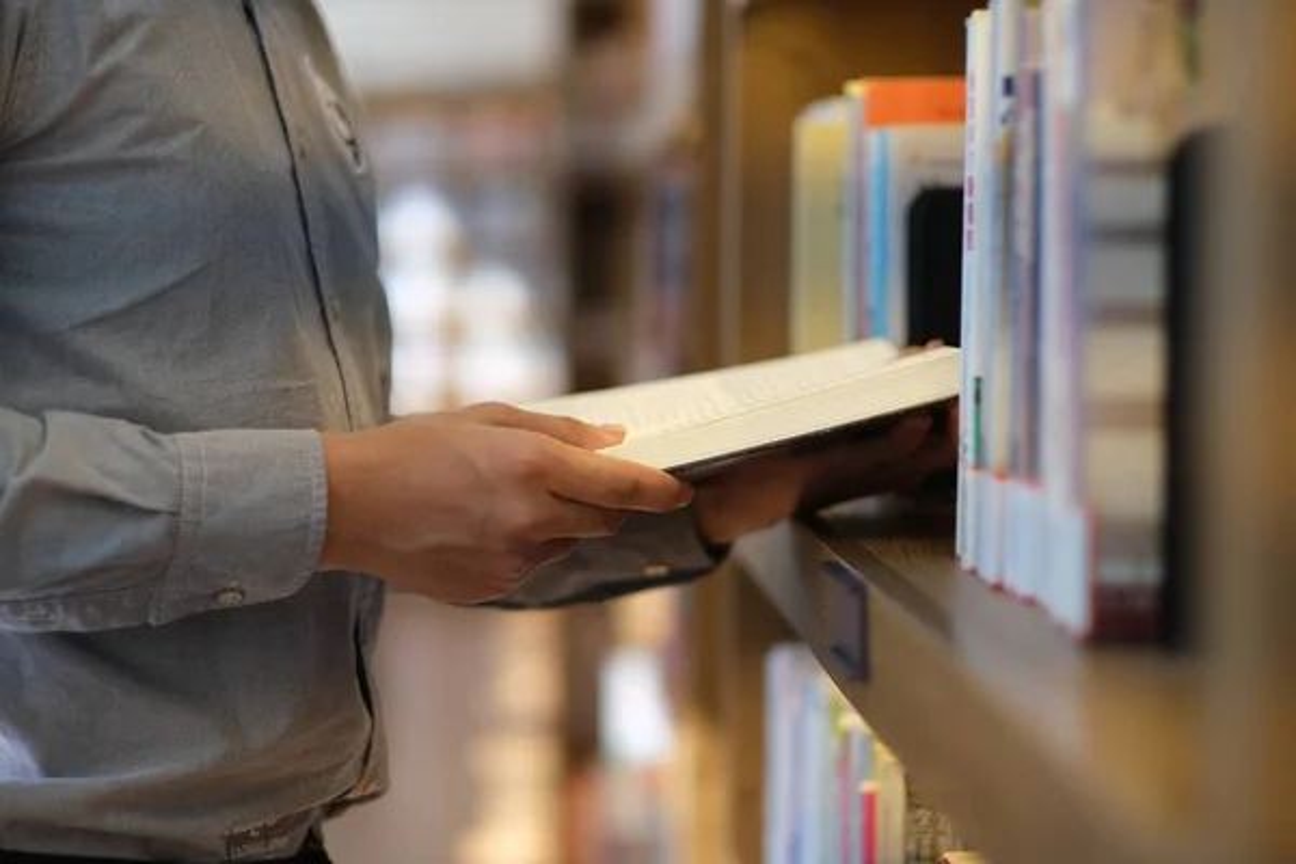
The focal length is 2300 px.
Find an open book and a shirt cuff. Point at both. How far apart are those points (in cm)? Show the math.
Open book: pixel (763, 405), depth: about 115.0 cm
Shirt cuff: pixel (245, 521), depth: about 111.9 cm
Offset in the image plane: about 26.0 cm
Depth offset = 115.0 - 111.9 = 3.1 cm
Total distance = sqrt(offset in the image plane^2 + depth offset^2) = sqrt(26.0^2 + 3.1^2) = 26.2 cm
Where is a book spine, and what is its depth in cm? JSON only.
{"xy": [983, 279], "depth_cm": 102.0}
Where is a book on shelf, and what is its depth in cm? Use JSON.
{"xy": [973, 281], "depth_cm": 104.0}
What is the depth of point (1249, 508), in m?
0.72
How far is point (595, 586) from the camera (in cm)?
147.7
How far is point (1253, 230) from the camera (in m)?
0.72
